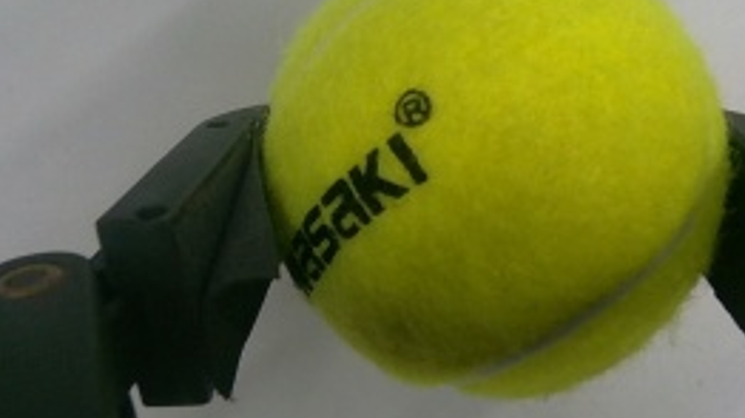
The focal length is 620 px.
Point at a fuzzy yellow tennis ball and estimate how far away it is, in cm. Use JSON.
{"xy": [493, 146], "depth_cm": 7.5}
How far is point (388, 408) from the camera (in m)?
0.155
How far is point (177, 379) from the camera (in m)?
0.078
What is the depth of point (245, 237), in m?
0.089
